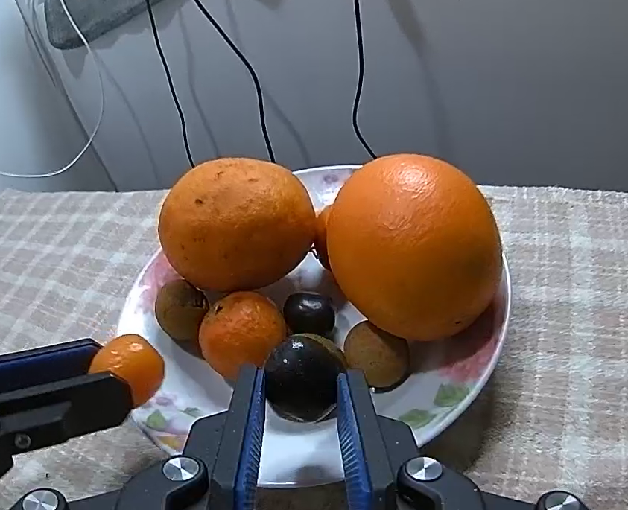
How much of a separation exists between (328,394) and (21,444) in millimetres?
88

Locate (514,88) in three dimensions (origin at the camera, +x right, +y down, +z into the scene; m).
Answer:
(0.186, -0.154, 0.376)

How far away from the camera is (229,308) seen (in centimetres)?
18.4

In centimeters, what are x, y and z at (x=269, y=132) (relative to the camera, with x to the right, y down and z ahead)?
(-5.0, -14.0, 50.8)

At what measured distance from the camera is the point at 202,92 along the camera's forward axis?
49.6cm

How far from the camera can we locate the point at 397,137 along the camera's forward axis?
460 mm

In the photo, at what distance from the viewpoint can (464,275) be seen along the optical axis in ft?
0.459

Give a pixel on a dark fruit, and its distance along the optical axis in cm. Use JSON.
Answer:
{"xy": [304, 377], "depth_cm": 12.1}

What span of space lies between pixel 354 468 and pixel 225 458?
0.083 ft

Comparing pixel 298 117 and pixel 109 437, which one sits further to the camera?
pixel 298 117

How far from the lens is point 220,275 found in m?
0.187

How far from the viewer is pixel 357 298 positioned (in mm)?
159

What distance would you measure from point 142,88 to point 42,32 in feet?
0.588

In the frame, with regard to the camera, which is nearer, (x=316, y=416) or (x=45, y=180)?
(x=316, y=416)

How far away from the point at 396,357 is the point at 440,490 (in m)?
0.097

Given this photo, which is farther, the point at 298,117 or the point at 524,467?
the point at 298,117

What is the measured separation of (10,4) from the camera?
444 mm

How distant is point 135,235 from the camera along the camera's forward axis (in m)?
0.318
